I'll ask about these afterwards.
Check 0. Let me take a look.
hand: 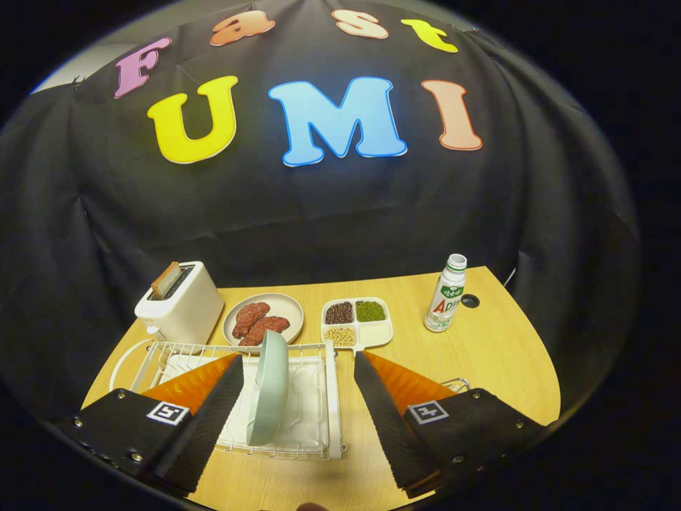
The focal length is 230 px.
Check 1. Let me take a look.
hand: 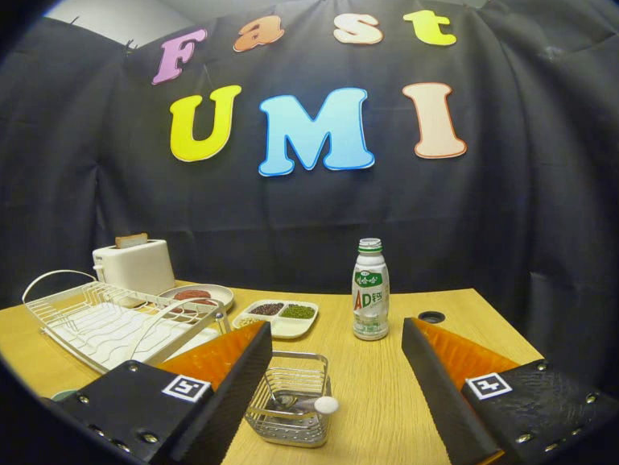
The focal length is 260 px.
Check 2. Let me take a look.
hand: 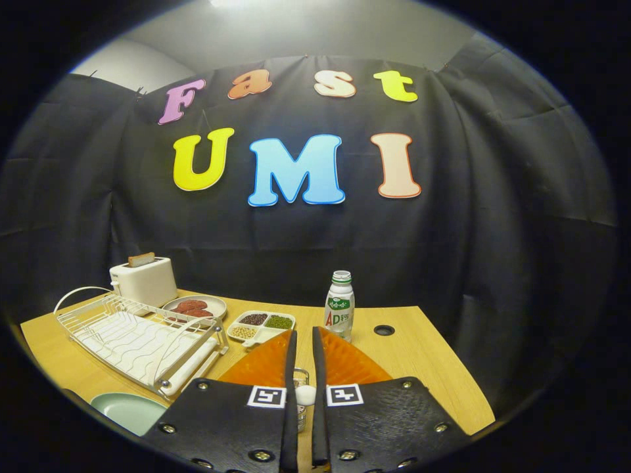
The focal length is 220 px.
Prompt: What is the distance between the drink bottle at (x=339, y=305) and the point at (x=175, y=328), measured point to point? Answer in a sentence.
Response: The straight-line distance between the drink bottle at (x=339, y=305) and the point at (x=175, y=328) is 40.3 centimetres.

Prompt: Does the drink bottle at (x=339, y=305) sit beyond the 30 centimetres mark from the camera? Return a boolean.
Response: true

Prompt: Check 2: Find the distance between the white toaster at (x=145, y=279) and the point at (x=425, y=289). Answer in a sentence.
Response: The vector from the white toaster at (x=145, y=279) to the point at (x=425, y=289) has a length of 97.0 centimetres.

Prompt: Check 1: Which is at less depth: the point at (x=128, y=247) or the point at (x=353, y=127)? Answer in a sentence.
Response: In the comparison between the point at (x=128, y=247) and the point at (x=353, y=127), the closer to the camera is the point at (x=128, y=247).

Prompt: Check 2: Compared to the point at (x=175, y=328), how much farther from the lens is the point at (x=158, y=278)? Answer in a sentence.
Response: Depth-wise, the point at (x=158, y=278) exceeds the point at (x=175, y=328) by 13.2 centimetres.

